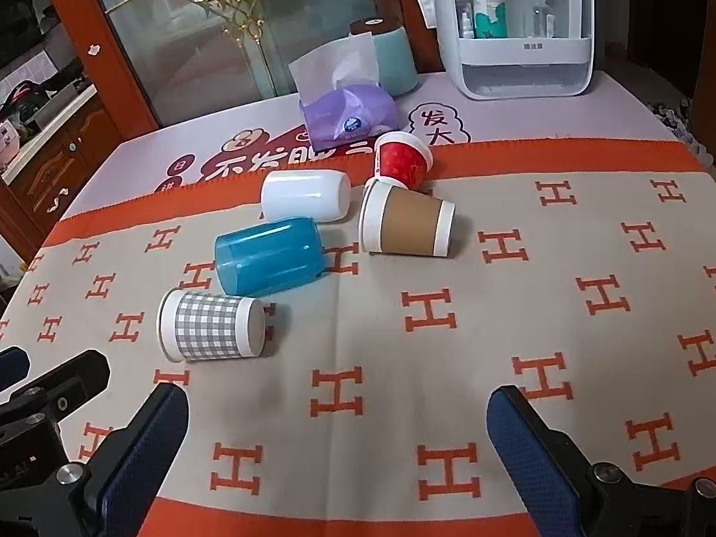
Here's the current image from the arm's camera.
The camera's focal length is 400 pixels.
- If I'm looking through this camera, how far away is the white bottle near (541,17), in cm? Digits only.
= 47.7
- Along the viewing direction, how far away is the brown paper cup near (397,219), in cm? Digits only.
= 37.5
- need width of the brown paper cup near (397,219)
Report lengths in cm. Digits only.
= 6.2
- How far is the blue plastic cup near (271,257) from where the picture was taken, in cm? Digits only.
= 39.3
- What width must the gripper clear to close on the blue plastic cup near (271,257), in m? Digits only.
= 0.072
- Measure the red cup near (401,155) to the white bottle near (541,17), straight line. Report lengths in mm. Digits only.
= 390
